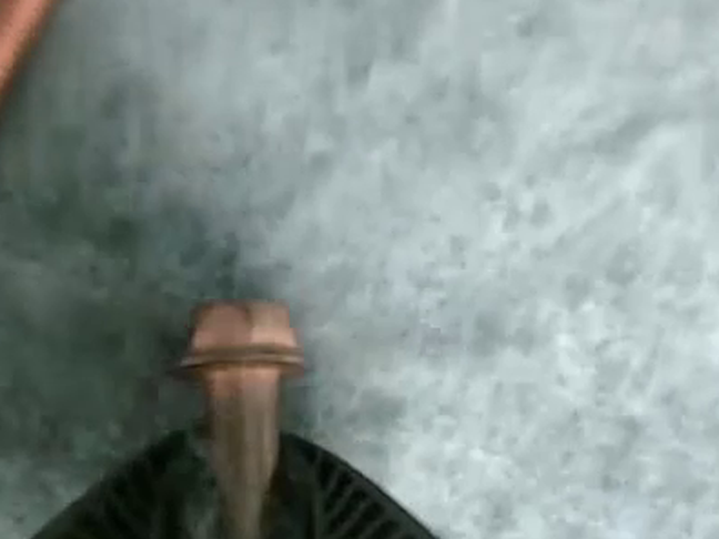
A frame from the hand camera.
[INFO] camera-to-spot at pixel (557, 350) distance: 0.125 m
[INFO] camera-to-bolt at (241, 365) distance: 0.102 m
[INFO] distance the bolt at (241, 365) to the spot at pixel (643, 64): 0.075 m
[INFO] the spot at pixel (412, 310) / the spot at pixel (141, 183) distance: 0.044 m
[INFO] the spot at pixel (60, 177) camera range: 0.117 m
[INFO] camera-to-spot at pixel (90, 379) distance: 0.117 m
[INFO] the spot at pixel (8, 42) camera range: 0.112 m
